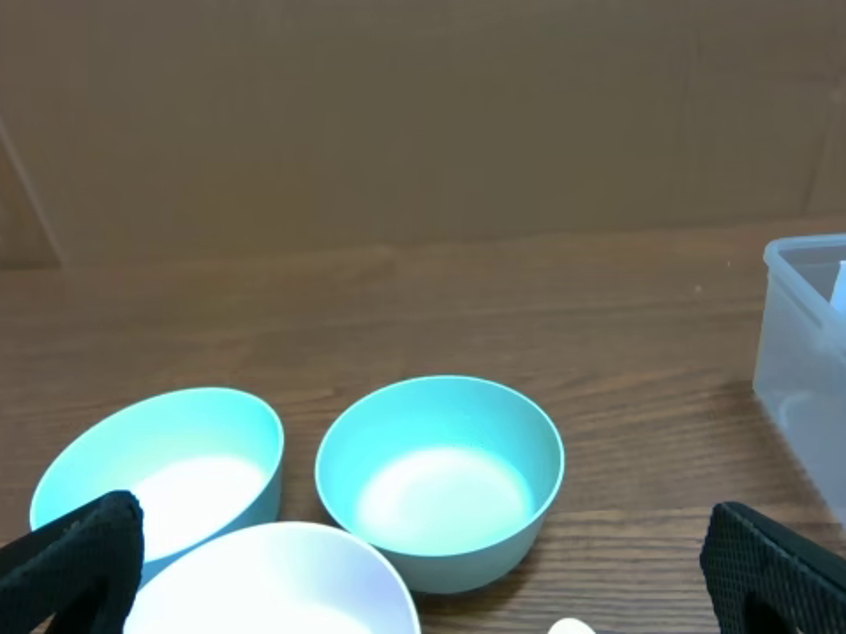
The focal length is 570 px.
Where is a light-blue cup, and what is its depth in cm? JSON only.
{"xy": [439, 457], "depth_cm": 33.2}
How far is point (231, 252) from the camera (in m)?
0.62
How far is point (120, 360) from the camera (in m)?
0.46
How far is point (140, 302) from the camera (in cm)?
54.8
